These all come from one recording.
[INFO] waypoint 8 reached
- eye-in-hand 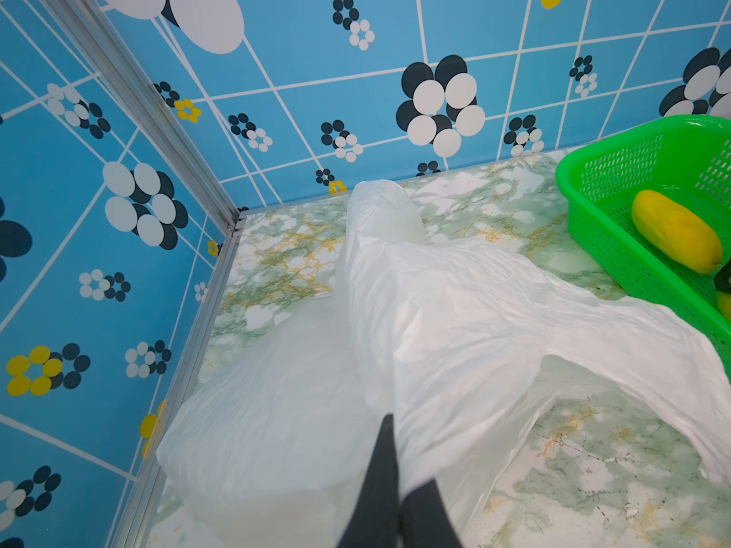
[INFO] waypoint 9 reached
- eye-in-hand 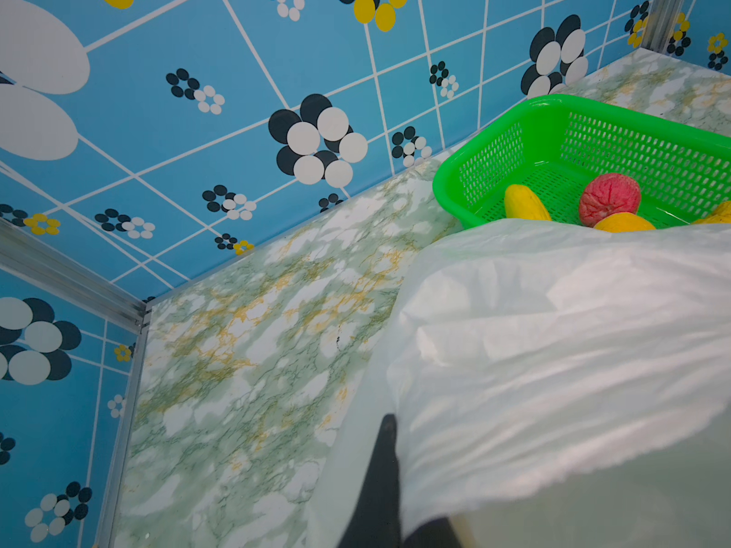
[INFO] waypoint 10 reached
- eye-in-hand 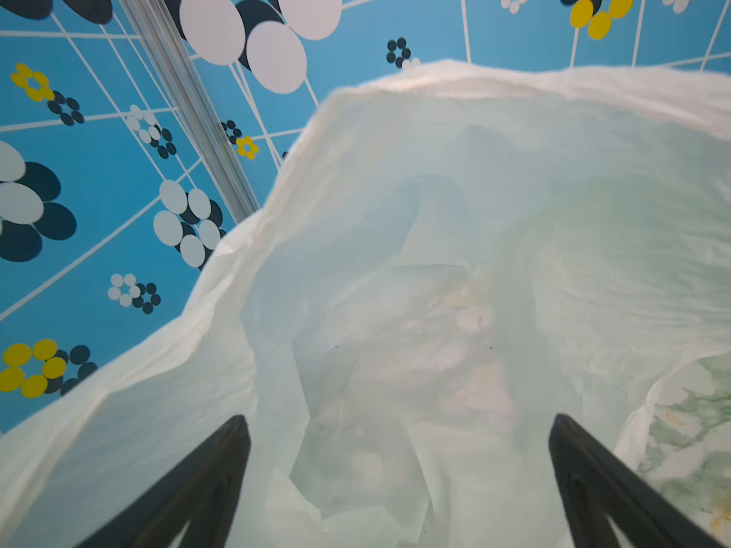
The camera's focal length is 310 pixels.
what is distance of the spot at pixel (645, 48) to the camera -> Around 41.2 cm
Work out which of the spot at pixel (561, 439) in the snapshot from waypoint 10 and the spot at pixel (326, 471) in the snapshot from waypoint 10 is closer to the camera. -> The spot at pixel (561, 439) in the snapshot from waypoint 10
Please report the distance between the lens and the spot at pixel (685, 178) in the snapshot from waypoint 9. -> Around 33.1 cm
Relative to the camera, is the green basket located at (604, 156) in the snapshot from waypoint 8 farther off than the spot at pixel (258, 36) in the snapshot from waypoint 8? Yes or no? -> No
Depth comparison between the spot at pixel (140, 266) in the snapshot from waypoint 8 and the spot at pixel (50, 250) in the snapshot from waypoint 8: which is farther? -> The spot at pixel (140, 266) in the snapshot from waypoint 8
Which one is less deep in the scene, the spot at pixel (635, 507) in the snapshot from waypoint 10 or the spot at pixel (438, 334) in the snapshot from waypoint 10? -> The spot at pixel (635, 507) in the snapshot from waypoint 10
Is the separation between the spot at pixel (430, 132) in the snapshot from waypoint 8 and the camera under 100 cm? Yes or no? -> Yes
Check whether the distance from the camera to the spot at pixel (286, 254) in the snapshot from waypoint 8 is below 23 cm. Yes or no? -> No
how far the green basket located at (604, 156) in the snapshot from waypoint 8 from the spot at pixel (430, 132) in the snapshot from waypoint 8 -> Around 28.5 cm
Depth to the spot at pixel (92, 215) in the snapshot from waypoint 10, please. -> Around 36.4 cm
